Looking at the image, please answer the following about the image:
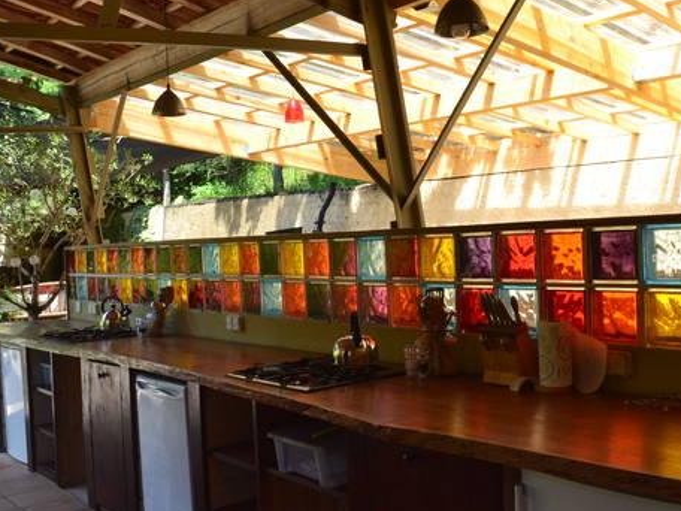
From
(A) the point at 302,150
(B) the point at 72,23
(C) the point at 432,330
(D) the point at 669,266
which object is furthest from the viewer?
(A) the point at 302,150

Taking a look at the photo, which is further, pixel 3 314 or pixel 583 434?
pixel 3 314

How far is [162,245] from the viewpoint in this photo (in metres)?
5.22

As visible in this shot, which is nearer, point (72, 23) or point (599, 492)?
point (599, 492)

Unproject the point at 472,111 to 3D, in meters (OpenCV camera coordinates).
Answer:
(1.35, -1.47, 8.37)

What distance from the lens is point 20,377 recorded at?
5560 millimetres

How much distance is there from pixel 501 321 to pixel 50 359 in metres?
3.43

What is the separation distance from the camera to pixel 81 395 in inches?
198

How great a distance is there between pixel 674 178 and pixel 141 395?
7249mm

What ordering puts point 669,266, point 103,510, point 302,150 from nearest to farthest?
point 669,266, point 103,510, point 302,150

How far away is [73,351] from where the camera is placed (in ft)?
15.2

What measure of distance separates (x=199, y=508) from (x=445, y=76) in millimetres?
5761

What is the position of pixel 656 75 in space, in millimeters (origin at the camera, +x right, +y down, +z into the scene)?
(2666, -1519, 6893)

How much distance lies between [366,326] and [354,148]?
1.73 meters

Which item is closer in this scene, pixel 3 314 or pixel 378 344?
pixel 378 344

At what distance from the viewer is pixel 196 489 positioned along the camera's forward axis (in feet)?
11.7

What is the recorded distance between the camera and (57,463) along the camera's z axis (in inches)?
202

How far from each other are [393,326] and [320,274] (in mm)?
510

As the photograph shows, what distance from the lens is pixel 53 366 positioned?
5046 mm

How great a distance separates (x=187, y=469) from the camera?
3.64 m

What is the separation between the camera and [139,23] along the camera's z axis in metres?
6.77

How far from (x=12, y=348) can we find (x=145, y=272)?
1.06 m

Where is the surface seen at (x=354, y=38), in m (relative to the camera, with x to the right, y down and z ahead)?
(0.11, -1.75, 6.60)
